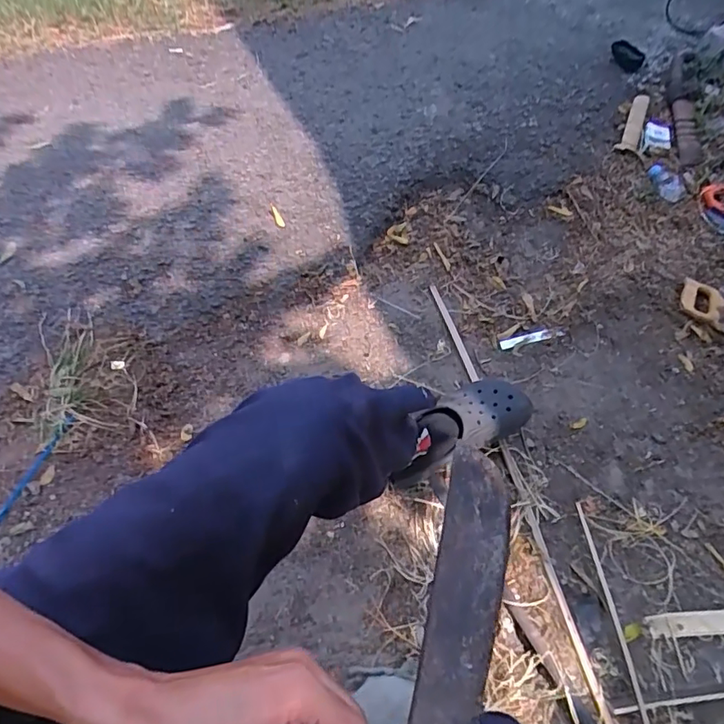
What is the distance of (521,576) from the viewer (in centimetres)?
84.0

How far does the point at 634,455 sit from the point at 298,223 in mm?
890

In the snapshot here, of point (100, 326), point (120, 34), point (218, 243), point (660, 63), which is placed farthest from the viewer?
point (120, 34)

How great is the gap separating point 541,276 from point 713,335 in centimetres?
38.7

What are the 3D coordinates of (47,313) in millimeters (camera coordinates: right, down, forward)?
(-668, -103, 1105)

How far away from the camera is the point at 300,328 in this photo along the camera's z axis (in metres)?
1.141

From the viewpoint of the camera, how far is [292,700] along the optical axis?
0.927 ft

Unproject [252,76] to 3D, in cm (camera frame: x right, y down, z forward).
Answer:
(-34.4, -89.3, 162.5)

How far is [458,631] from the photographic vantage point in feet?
1.013

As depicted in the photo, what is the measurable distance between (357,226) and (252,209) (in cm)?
25.9

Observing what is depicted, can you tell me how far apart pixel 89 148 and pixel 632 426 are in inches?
59.34

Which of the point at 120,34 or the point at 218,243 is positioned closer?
the point at 218,243

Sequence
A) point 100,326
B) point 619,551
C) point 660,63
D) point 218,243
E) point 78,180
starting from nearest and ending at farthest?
1. point 619,551
2. point 100,326
3. point 218,243
4. point 78,180
5. point 660,63

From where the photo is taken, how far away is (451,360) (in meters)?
1.106

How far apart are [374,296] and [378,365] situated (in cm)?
19.7

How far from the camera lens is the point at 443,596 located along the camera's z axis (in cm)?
31.1

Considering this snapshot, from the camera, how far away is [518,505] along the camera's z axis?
911 mm

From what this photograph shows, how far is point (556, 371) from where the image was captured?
1.096m

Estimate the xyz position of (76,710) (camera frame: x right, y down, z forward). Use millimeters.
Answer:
(-153, 187, 279)

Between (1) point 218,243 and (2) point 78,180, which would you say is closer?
(1) point 218,243

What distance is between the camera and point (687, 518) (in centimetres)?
92.1

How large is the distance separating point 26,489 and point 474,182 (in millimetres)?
1233
